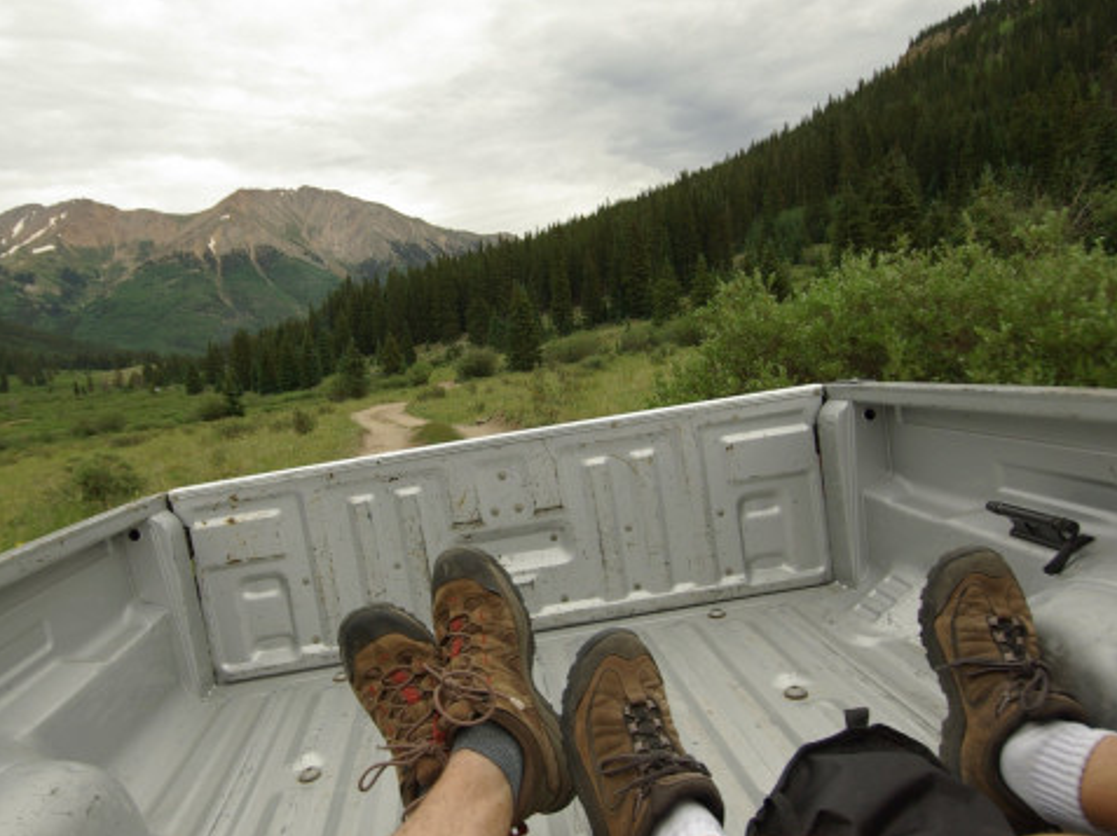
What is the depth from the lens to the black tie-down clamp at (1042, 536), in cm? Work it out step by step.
Opposite edges: (988, 501), (1061, 573)
Physical size across the line of sight: about 32.5 cm
Apparent size = sqrt((1061 - 988)^2 + (573 - 501)^2) = 103 px
Focal length: about 710 px
Depth = focal length * physical size / apparent size = 710 * 32.5 / 103 = 224.0 cm
